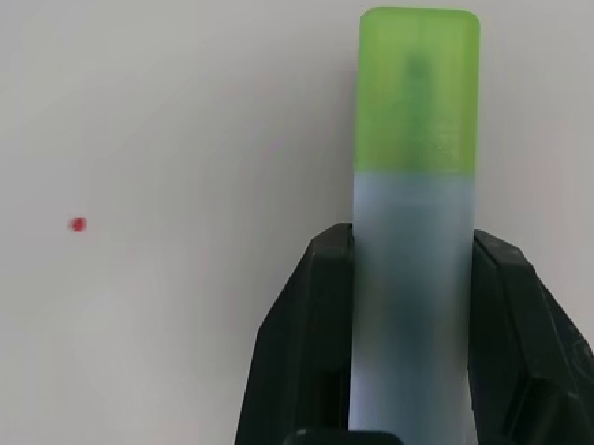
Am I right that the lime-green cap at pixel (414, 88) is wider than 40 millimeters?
No.
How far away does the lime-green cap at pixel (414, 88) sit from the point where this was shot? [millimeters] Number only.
107
